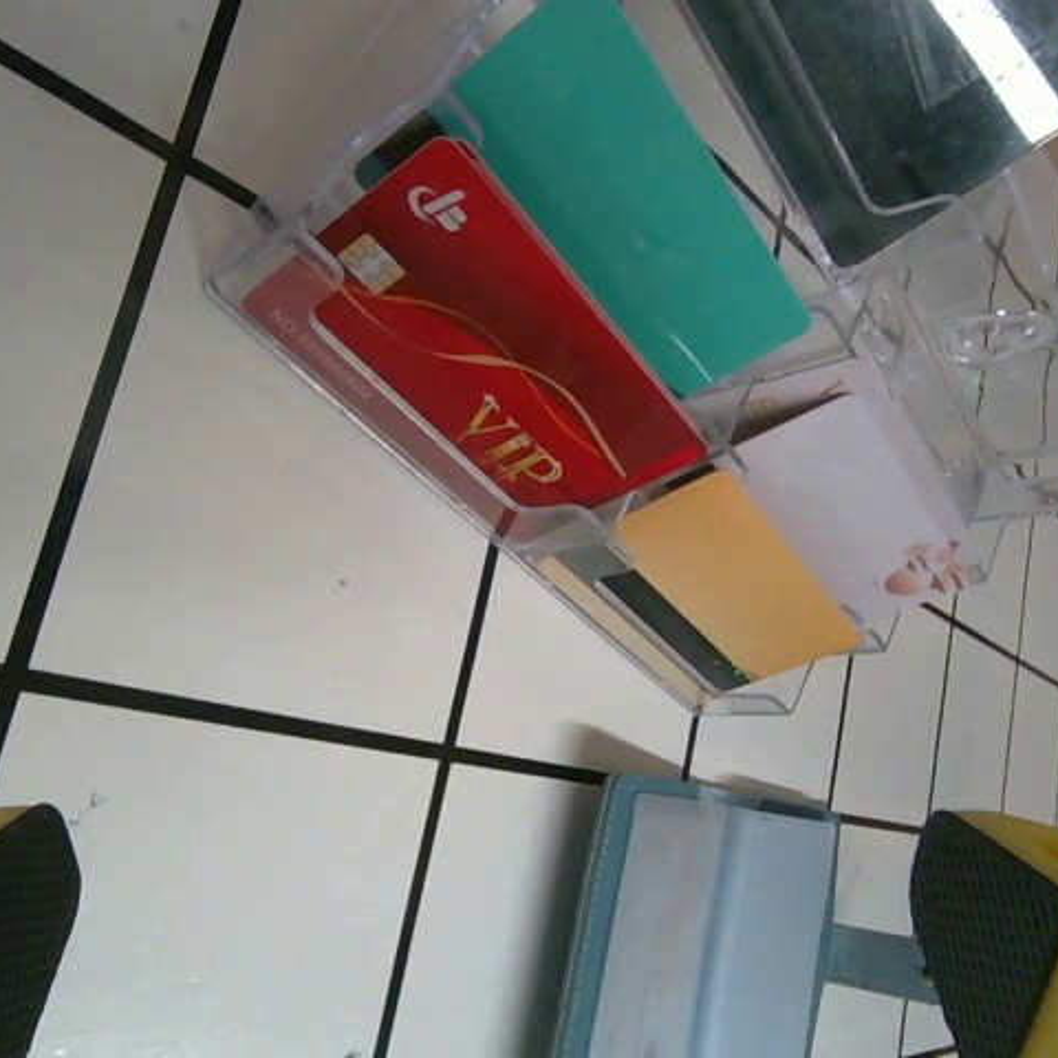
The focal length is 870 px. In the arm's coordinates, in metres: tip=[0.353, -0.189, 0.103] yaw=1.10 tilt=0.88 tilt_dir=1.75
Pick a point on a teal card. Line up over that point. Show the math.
Teal card: pixel (629, 179)
Spot straight below the gripper: (146, 726)
Offset right in the picture: about 0.062 m
Offset up in the picture: about 0.101 m
Picture right, in the arm's axes = (cos(yaw), sin(yaw)) = (cos(1.10), sin(1.10)) = (0.454, 0.891)
Picture up, in the arm's axes = (-sin(yaw), cos(yaw)) = (-0.891, 0.454)
Move = offset right * picture right + offset up * picture up = 0.062 * (0.454, 0.891) + 0.101 * (-0.891, 0.454) = (-0.062, 0.101) m
Goal = tip + move = (0.353, -0.189) + (-0.062, 0.101) = (0.291, -0.088) m
Distance to move = sqrt((-0.062)^2 + 0.101^2) = 0.119 m
Lined up already (within 0.02 m)? 0.119 >= 0.02, so no
